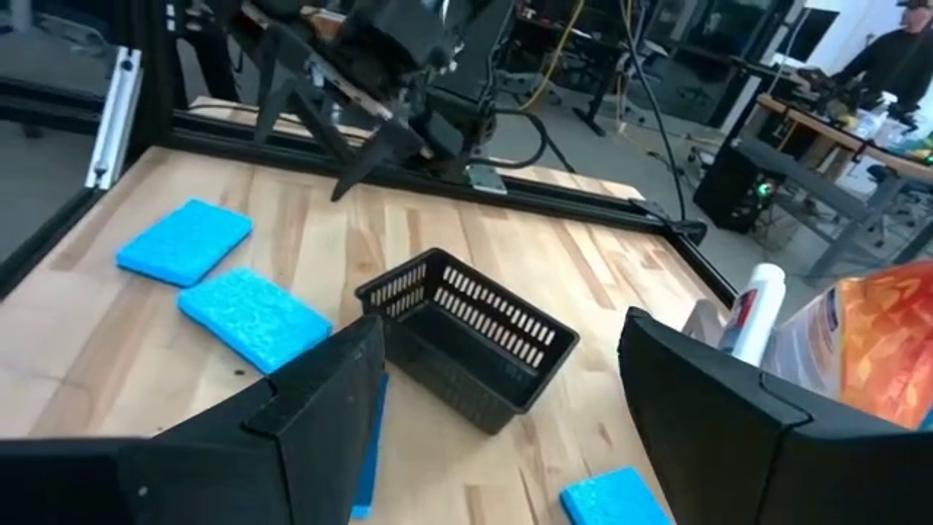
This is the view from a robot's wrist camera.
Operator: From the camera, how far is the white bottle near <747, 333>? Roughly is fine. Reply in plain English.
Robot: It's 0.39 metres away.
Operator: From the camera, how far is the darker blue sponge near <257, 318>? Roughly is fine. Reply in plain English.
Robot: It's 0.36 metres away.
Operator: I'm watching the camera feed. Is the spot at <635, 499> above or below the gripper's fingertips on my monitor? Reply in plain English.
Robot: The spot at <635, 499> appears below the gripper's fingertips in the photo.
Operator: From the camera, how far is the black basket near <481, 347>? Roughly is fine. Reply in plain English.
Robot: It's 0.42 metres away.
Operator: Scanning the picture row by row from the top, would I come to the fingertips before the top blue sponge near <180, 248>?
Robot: No.
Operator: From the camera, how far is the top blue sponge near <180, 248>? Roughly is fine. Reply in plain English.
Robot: It's 0.40 metres away.
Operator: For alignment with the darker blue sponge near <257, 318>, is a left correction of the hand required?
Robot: yes
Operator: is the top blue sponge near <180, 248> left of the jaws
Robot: yes
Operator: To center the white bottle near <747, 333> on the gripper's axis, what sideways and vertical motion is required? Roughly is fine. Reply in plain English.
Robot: Aligning the claw with the white bottle near <747, 333> in the end effector's frame takes 0.22 metres to the right and 0.14 metres down.
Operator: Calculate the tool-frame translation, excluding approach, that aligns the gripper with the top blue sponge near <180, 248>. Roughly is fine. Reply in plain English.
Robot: The sideways and vertical offset from the gripper's axis to the top blue sponge near <180, 248> is 0.25 metres to the left and 0.08 metres down.
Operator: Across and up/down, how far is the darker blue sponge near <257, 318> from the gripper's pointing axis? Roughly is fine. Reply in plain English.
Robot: Go 0.17 metres to the left and 0.11 metres down.
